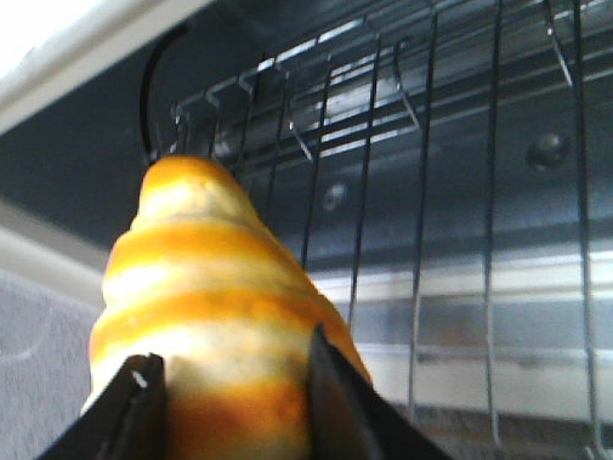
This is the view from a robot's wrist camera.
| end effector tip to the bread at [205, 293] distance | 1.0in |
